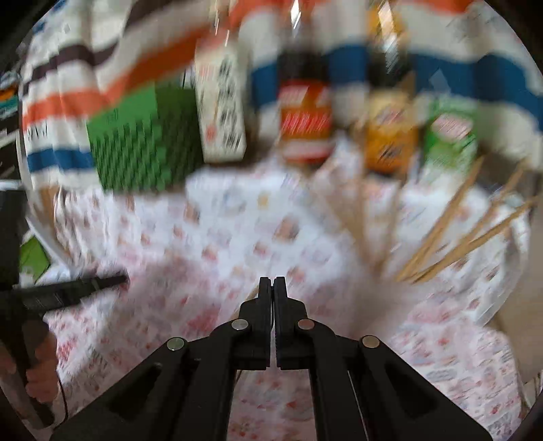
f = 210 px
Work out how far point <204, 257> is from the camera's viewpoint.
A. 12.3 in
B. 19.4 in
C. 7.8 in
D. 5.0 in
A. 12.3 in

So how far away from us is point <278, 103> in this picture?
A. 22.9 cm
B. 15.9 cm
A. 22.9 cm

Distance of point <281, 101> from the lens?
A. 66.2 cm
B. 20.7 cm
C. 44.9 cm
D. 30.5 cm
B. 20.7 cm

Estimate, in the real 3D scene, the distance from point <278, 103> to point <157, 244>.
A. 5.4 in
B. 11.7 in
B. 11.7 in

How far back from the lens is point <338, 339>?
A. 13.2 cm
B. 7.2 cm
B. 7.2 cm

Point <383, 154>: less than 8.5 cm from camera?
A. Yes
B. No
B. No

